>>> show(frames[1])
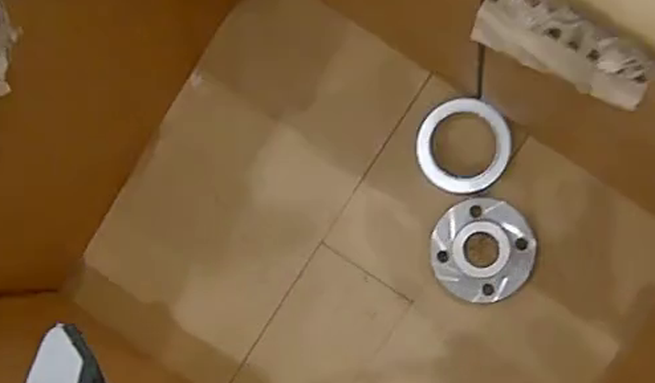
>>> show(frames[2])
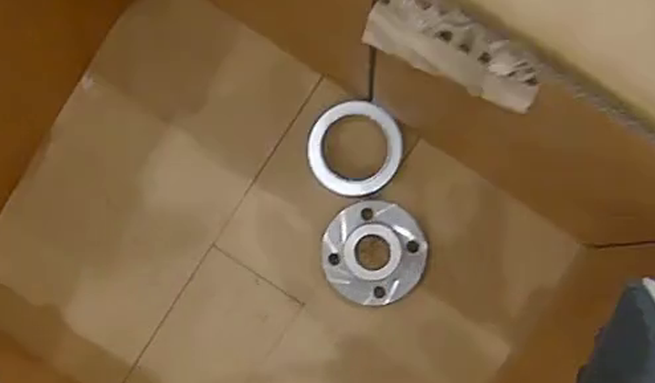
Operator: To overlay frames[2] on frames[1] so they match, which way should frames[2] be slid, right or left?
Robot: right
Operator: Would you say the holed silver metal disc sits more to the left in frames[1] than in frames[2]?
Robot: no
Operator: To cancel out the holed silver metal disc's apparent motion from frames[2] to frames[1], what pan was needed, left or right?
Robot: right
